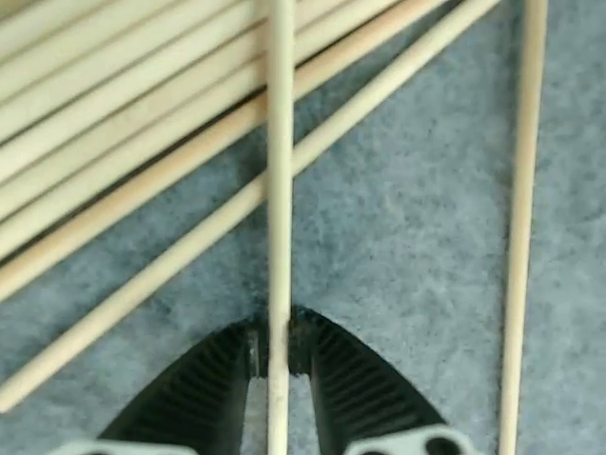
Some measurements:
[INFO] Distance (the spot at (32, 423), the spot at (246, 40)) (cm): 11.5
[INFO] distance between the spot at (97, 397) and the spot at (569, 209) (cm): 15.1
[INFO] range to the spot at (246, 40) (cm): 9.8
[INFO] farther target (the spot at (569, 209), the spot at (256, 157)): spot at (569, 209)
